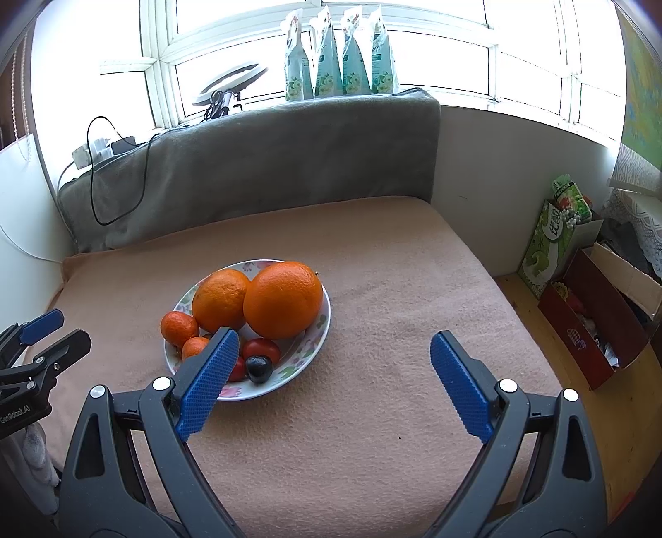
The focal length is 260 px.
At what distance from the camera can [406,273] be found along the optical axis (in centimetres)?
30.0

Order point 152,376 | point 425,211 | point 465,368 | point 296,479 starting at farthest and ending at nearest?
1. point 425,211
2. point 152,376
3. point 296,479
4. point 465,368

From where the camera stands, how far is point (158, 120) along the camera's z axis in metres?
0.822

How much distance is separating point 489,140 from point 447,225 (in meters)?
0.207

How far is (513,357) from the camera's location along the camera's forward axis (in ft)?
0.611

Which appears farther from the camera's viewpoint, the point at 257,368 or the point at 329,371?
the point at 329,371

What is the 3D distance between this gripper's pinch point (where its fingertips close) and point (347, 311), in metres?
0.135

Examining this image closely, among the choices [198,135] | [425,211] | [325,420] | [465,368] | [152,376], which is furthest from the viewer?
[425,211]

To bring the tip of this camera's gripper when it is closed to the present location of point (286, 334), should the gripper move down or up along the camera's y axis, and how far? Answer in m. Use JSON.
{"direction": "down", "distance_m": 0.026}

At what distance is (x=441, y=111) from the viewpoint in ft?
1.121

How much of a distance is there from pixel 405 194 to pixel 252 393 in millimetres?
395

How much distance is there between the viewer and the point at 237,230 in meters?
0.409

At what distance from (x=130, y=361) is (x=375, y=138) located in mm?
465

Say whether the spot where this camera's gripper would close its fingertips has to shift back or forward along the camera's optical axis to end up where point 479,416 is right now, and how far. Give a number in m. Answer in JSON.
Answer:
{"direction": "back", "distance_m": 0.069}

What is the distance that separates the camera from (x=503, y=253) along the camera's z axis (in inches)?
21.97

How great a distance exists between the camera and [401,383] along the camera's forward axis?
0.195m

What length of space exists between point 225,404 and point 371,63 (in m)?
0.642

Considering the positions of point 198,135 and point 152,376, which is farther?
point 198,135

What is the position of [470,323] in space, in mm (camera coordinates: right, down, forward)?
(139, 63, 227)

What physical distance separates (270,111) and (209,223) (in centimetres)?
22.0

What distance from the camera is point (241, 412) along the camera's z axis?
0.598 ft

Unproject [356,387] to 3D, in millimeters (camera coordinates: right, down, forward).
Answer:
(20, 107, 197)

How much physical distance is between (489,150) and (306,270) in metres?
0.423

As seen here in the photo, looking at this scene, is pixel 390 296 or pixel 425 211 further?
pixel 425 211

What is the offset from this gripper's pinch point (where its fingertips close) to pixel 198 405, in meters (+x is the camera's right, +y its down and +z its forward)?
(-0.046, 0.012, -0.063)

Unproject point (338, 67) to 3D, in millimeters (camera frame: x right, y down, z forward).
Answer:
(12, -410, 428)

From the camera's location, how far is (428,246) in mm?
335
